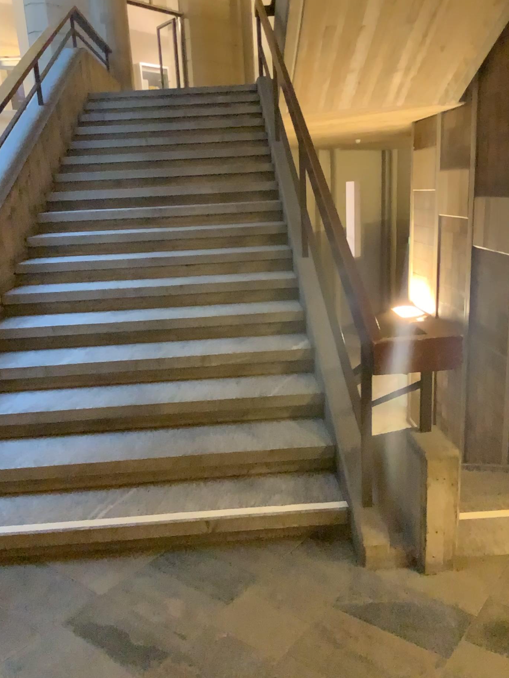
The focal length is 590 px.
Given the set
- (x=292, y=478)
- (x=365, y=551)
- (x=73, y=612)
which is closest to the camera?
(x=73, y=612)

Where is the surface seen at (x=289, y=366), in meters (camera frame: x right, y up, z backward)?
(0.20, -0.16, -3.41)

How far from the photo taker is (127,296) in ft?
12.7

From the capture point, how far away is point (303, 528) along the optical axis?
258cm

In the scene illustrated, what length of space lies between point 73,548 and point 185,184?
3.25 meters

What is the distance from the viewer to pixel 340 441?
2.69m

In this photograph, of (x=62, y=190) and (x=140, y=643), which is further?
(x=62, y=190)

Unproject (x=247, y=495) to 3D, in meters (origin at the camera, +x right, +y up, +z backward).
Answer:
(-0.03, -0.71, -2.69)

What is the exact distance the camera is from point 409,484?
257cm

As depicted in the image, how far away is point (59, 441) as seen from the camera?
3.03m

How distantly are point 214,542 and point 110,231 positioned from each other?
2.67m

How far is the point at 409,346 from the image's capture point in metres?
2.10

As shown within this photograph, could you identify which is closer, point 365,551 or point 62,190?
point 365,551

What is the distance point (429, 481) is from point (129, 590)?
1.22 meters

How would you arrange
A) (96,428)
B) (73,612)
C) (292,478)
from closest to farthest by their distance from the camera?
(73,612)
(292,478)
(96,428)

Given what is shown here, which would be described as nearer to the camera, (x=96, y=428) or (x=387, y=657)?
(x=387, y=657)

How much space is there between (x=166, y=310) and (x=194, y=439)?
1.06 meters

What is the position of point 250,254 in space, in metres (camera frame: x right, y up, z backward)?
(-0.03, 0.62, -4.33)

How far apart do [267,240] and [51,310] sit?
1654 millimetres

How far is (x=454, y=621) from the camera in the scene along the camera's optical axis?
80.7 inches

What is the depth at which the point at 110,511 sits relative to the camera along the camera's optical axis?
102 inches

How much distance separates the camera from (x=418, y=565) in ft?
7.67

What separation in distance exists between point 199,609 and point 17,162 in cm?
349
